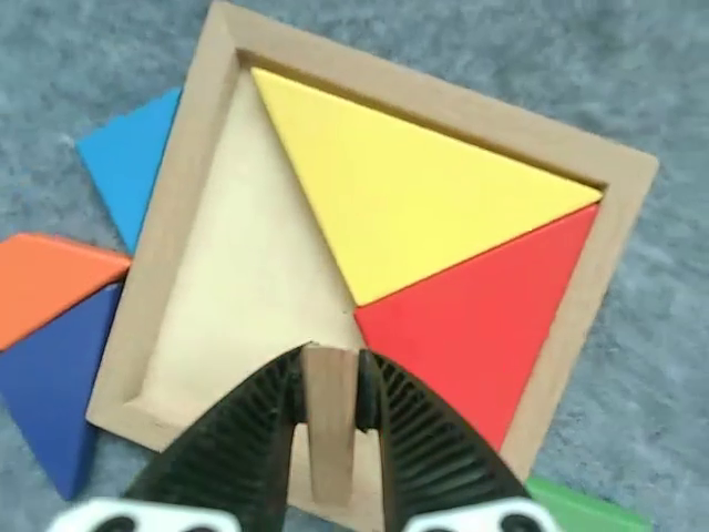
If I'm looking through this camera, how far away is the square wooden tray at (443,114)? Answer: Approximately 12.7 cm.
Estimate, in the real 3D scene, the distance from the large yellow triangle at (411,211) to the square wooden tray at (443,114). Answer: Approximately 2.6 cm.
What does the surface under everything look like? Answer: Mottled blue-grey, like carpet or felt
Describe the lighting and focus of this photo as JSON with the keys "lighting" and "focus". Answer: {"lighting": "bright and even", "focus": "slightly soft"}
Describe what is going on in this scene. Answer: A tangram-style puzzle is partly filled in, with a yellow and a red piece already inside a square wooden frame. Blue, orange and green pieces lie outside the frame. A black ribbed gripper holds a bare-wood piece over the frame.
